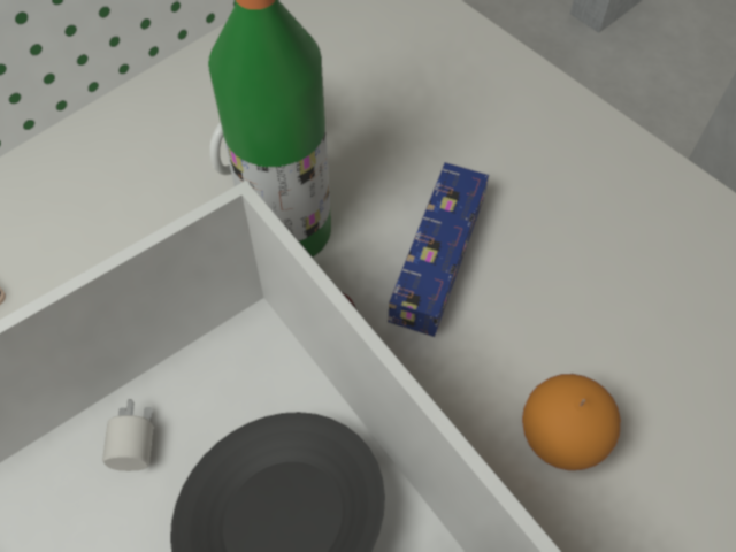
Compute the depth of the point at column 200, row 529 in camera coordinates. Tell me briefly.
The point at column 200, row 529 sits about 66.2 cm away.

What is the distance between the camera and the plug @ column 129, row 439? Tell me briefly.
Close to 67.3 cm.

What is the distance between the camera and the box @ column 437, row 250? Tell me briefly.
It's 77.1 cm away.

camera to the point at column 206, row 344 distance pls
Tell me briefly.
The depth is 76.2 cm.

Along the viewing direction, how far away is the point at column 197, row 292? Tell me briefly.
The depth is 70.6 cm.

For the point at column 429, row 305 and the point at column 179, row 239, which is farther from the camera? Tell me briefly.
It would be the point at column 429, row 305.

